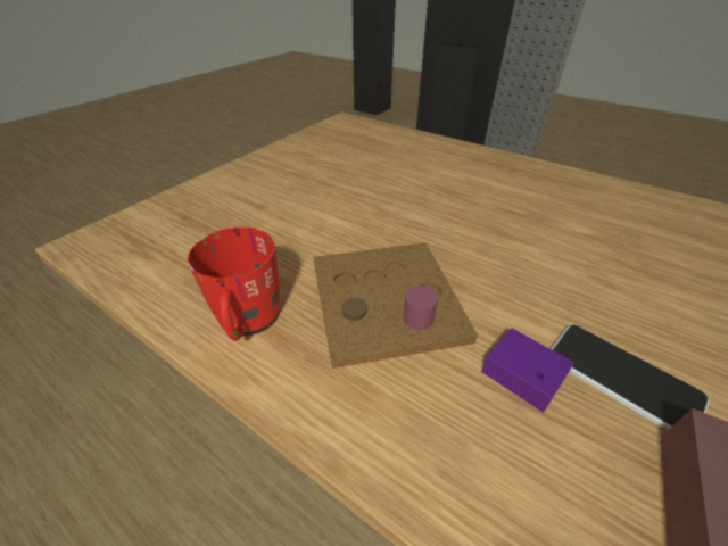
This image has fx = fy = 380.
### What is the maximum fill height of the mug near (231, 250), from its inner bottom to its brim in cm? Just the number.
9.3

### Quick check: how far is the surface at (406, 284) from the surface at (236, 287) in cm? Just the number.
21.8

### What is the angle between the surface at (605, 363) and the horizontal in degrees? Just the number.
0

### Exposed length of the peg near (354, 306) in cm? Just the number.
0.8

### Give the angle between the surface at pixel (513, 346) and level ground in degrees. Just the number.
0

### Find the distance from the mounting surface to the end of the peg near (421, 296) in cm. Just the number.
3.6

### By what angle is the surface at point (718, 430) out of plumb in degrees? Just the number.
90

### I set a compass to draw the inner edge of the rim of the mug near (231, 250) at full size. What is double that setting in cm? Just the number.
9.0

